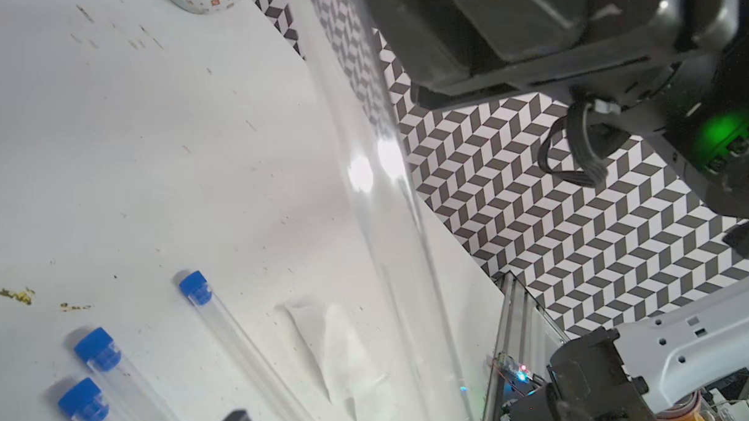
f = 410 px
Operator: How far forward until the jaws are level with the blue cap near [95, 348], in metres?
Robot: Close to 0.10 m.
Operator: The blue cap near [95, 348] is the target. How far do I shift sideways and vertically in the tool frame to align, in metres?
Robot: The alignment correction needed for the blue cap near [95, 348] in the gripper frame is 0.16 m left and 0.09 m down.
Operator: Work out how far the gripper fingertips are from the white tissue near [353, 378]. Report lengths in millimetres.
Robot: The fingertips are 275 mm from the white tissue near [353, 378].
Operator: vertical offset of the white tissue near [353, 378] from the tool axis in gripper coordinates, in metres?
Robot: For the arm to point straight at the white tissue near [353, 378], its up/down shift in the tool frame is 0.21 m down.
